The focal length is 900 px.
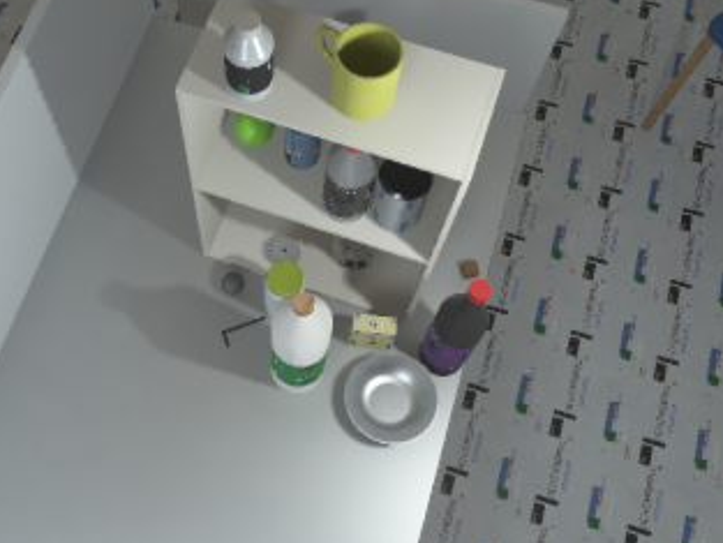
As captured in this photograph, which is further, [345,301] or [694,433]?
[694,433]

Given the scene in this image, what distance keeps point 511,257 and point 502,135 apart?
2.847 feet

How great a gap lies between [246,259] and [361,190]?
0.389m

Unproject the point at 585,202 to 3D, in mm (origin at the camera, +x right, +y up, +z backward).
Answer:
(619, 194, -2616)

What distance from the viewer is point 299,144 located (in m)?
1.272

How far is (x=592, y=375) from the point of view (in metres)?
2.422

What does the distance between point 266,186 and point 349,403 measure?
380mm

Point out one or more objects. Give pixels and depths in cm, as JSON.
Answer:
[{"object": "bottle", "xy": [347, 183], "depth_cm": 120.4}, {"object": "bowl", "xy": [391, 398], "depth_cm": 148.7}]

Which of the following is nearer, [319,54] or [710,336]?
[319,54]

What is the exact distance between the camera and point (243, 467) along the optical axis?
1.424 metres

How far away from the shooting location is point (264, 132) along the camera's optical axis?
1.311 m

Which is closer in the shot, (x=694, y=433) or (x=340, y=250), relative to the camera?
(x=340, y=250)

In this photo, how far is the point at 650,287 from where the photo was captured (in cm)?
253.3

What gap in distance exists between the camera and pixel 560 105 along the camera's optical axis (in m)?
2.732

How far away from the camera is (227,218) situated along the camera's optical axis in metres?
1.578

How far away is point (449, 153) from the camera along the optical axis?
1.083 m

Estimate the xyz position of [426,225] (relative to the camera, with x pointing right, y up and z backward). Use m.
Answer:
(0.092, 0.067, -1.326)

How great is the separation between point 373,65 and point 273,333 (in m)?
0.400
